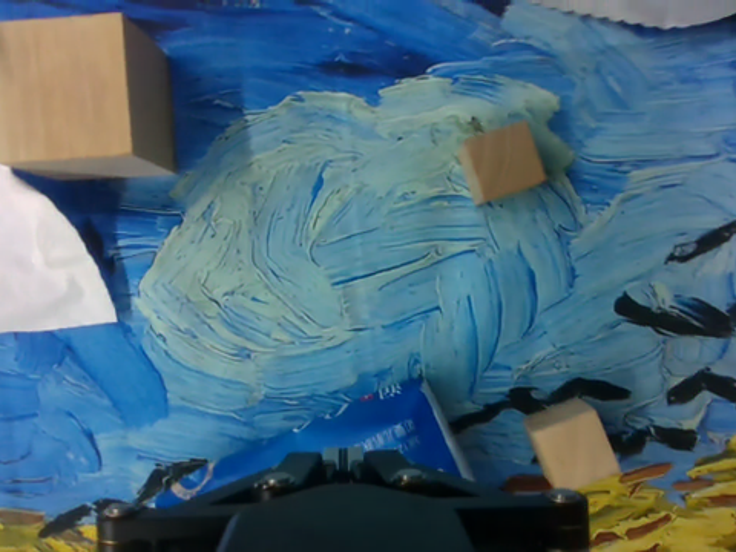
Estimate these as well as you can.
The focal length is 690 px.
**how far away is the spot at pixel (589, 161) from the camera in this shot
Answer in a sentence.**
I'd estimate 34.0 centimeters.

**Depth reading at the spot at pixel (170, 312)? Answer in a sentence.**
It's about 34.4 centimeters away.

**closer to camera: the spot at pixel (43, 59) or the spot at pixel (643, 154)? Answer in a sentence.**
That's the spot at pixel (43, 59).

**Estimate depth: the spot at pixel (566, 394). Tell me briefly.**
Maybe 34.1 centimeters.

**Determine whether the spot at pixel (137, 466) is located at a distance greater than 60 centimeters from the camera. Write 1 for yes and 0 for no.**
0

